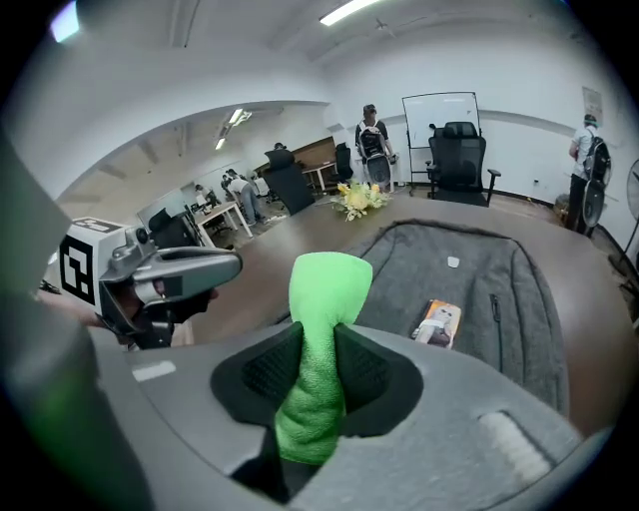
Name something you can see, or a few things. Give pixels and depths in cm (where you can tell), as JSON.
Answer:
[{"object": "backpack", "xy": [489, 284]}, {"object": "cloth", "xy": [328, 284], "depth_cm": 10.8}]

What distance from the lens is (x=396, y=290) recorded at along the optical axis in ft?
0.645

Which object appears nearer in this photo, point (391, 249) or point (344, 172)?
point (391, 249)

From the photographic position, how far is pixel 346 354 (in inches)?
3.17

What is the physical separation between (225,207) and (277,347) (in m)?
2.957

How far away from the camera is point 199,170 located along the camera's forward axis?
419.5 cm

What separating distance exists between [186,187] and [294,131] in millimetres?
4145

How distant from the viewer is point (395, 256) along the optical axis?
0.828 ft

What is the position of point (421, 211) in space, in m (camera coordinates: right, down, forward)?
(0.327, -0.126, 0.427)

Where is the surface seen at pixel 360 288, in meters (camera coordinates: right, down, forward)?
(0.032, 0.031, 0.115)

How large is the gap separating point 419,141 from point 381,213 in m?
2.597

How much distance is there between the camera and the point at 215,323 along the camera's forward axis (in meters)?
0.273

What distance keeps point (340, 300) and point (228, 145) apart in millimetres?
7684

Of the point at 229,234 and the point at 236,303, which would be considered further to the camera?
the point at 229,234

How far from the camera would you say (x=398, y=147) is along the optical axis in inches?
95.18

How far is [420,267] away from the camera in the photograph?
0.723ft

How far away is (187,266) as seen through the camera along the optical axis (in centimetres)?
10.6

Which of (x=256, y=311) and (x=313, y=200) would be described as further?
(x=313, y=200)
